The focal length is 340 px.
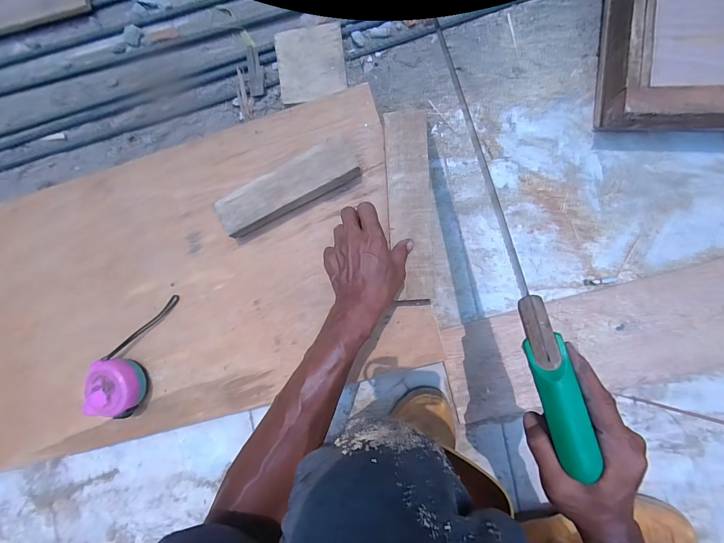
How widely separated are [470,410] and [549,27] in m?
0.607

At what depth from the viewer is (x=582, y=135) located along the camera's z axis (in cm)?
51.8

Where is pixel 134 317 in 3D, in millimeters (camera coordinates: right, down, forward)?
(-342, 69, 506)

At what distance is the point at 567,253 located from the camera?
20.45 inches

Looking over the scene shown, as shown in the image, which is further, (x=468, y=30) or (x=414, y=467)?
(x=468, y=30)

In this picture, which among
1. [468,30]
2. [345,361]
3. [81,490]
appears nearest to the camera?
[345,361]

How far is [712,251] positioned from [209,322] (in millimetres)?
755

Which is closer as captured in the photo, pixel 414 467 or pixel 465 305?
pixel 414 467

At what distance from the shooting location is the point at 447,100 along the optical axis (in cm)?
53.5

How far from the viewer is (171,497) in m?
0.585

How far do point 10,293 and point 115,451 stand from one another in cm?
32.0

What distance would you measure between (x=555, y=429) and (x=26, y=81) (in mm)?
960

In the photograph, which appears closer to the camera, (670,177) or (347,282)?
(347,282)

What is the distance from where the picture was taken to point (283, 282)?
1.606ft

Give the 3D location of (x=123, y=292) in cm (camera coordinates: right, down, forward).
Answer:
(-37.0, 3.2, 52.1)

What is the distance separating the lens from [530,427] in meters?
0.289

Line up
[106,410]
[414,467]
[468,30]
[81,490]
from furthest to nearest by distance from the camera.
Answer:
[81,490] → [468,30] → [106,410] → [414,467]

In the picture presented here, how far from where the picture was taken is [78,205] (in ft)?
1.766

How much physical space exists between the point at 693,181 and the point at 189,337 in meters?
0.789

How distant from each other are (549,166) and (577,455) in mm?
425

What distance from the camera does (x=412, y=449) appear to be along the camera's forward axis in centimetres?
19.8

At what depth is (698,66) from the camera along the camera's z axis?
1.615ft

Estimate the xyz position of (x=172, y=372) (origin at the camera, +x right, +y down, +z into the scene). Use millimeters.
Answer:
(-284, 151, 503)
